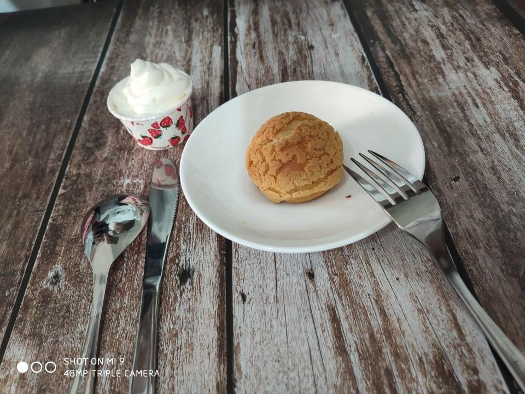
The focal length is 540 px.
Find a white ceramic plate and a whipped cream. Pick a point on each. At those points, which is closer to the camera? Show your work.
White ceramic plate: at (308, 219), depth: about 36.1 cm
Whipped cream: at (149, 89), depth: about 42.6 cm
Compare the depths: 36.1 < 42.6
Answer: white ceramic plate
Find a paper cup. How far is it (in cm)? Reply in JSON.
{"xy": [159, 124], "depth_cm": 43.1}
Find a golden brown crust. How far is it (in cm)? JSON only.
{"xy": [295, 158], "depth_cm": 37.1}
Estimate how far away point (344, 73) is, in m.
0.501
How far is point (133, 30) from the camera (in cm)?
60.3
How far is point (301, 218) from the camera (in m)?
0.363
